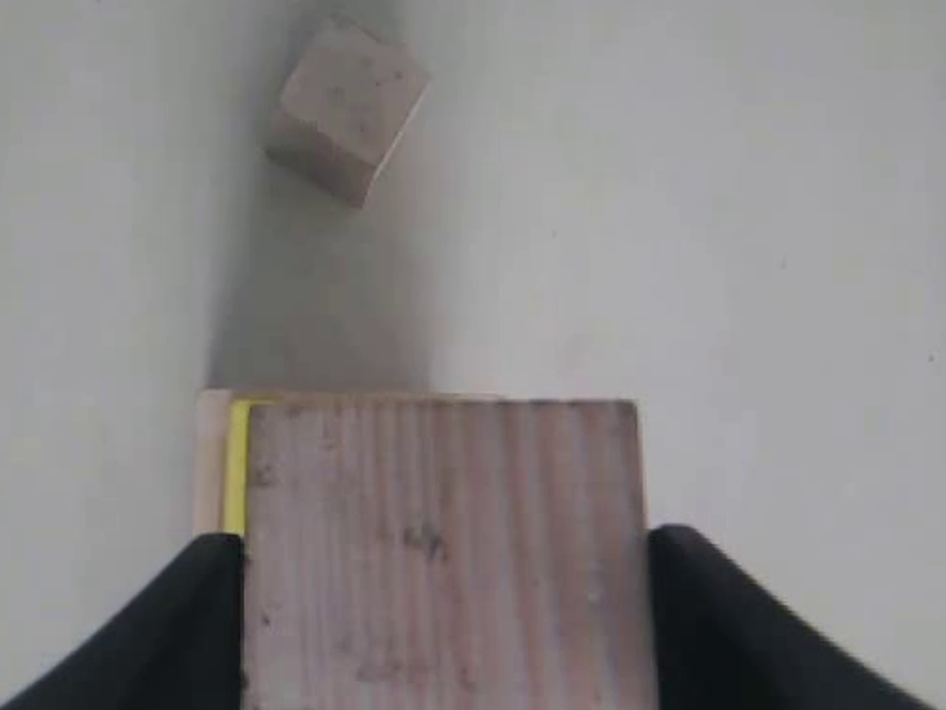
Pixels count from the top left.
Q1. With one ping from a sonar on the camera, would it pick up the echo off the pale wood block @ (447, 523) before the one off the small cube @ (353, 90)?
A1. yes

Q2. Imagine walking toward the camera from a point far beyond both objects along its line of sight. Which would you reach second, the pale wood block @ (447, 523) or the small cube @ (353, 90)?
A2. the pale wood block

